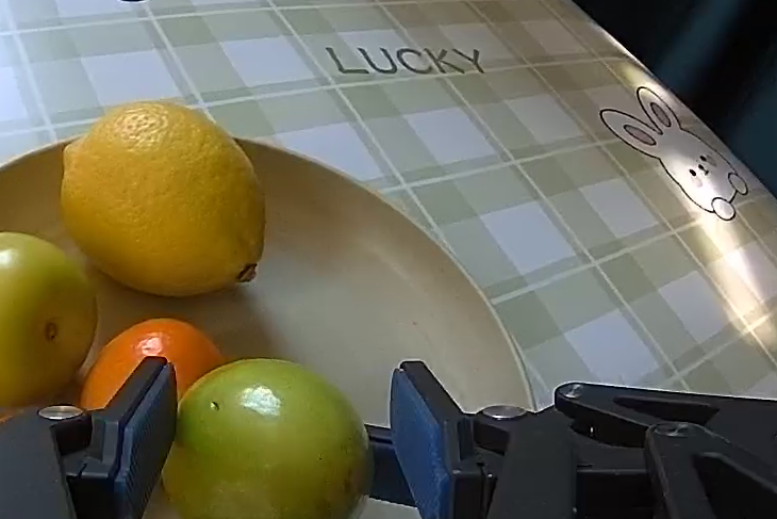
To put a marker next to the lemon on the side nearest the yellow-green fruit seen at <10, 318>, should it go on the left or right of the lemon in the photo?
left
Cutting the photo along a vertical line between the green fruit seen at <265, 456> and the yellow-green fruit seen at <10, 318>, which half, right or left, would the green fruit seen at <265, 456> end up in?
right
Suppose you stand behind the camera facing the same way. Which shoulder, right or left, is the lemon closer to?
left
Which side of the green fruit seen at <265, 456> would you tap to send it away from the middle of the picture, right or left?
right
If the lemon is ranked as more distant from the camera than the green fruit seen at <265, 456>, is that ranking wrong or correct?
correct
